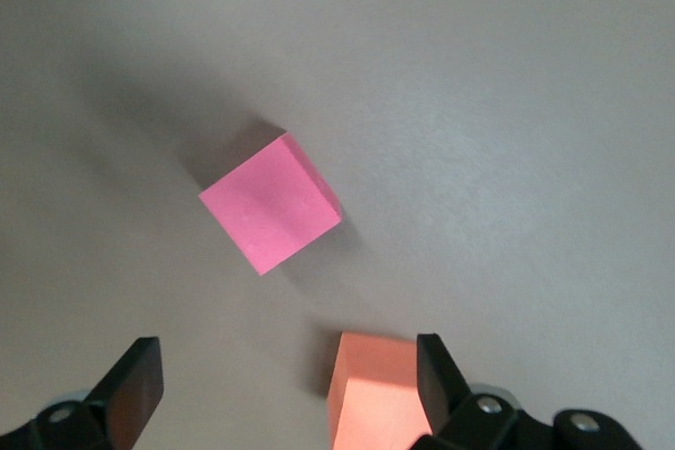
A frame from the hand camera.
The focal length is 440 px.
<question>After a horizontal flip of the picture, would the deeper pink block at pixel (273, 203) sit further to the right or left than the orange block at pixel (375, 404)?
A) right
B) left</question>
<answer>A</answer>
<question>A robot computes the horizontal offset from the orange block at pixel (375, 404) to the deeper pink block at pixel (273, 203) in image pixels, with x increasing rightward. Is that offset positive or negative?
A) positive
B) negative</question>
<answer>B</answer>
